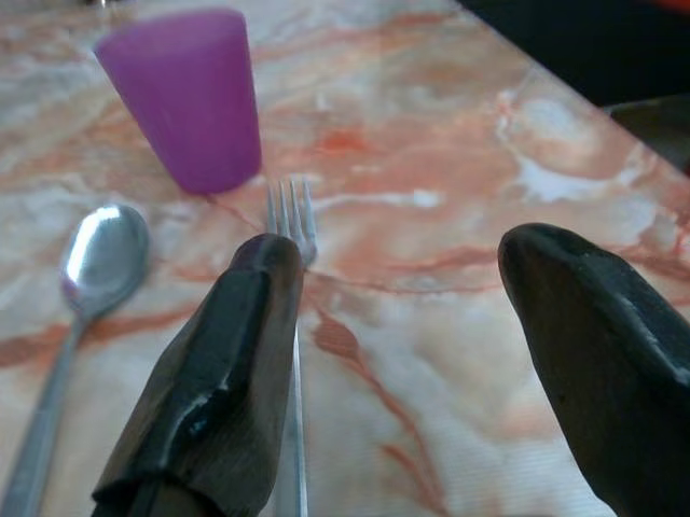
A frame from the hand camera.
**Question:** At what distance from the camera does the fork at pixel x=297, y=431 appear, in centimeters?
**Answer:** 14.1

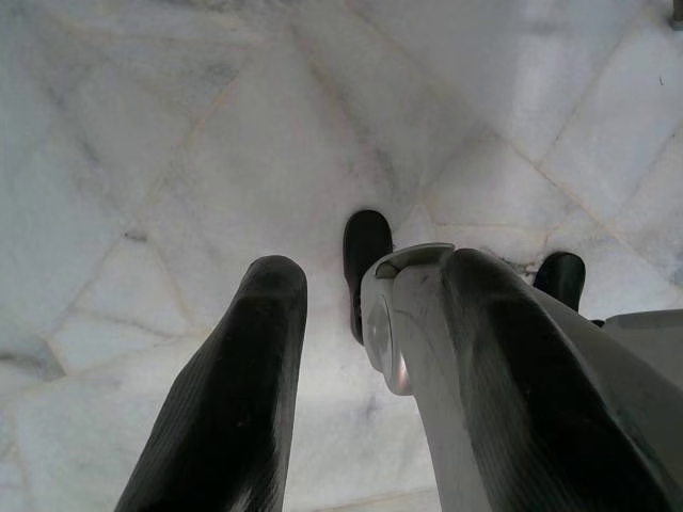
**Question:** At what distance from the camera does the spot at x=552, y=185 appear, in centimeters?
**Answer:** 63.0

